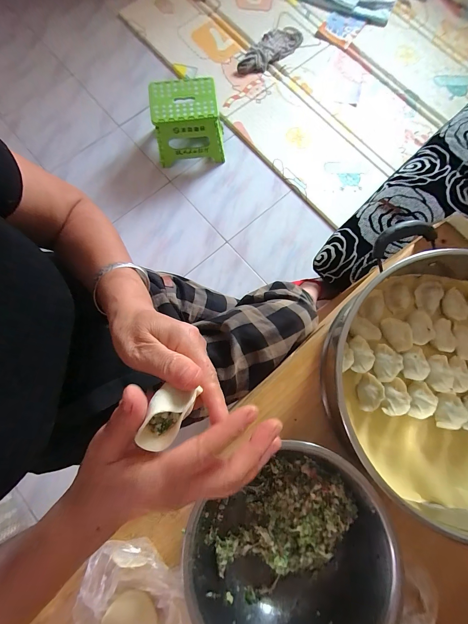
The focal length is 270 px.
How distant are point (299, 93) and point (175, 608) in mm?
1796

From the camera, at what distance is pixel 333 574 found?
12.90 inches

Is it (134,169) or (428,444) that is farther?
(134,169)

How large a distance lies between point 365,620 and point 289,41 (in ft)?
6.291

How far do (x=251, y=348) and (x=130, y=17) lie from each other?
1.863 metres

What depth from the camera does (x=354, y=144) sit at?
1.208 meters

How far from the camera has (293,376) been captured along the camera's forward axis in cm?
39.6

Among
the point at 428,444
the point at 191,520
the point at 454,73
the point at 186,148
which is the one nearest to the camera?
the point at 191,520

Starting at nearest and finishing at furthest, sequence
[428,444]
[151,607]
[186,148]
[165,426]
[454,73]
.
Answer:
1. [165,426]
2. [151,607]
3. [428,444]
4. [186,148]
5. [454,73]

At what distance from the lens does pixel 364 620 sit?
28.7cm

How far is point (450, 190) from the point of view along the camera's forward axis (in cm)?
78.1

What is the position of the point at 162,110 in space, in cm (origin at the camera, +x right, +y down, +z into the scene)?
(-28.0, -78.7, 104.3)

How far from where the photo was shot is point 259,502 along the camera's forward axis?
35.3cm

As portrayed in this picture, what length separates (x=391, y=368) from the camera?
373mm

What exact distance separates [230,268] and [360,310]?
2.539 ft

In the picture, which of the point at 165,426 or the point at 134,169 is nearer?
the point at 165,426

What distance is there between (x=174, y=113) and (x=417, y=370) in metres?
1.197

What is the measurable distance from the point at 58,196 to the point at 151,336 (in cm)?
22.7

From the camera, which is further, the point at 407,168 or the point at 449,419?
the point at 407,168

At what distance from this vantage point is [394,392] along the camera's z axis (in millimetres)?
370

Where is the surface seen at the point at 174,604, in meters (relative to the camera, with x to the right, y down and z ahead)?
(-0.067, 0.327, 0.299)

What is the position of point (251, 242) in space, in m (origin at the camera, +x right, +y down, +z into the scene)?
(0.075, -0.300, 1.159)

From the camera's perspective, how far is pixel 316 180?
1214 mm
